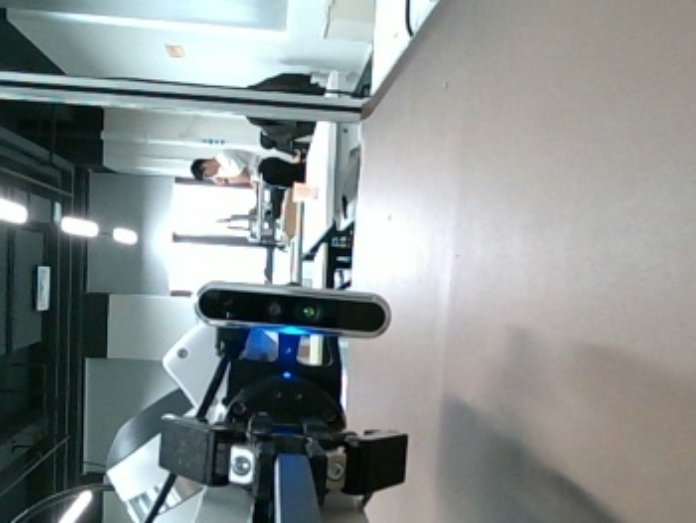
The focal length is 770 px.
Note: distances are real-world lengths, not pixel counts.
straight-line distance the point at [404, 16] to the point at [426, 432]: 581 millimeters
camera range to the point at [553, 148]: 449 millimeters
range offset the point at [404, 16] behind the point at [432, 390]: 333 millimeters
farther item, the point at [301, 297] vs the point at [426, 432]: The point at [426, 432]
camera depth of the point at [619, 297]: 352 millimeters
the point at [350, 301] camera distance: 418 millimeters
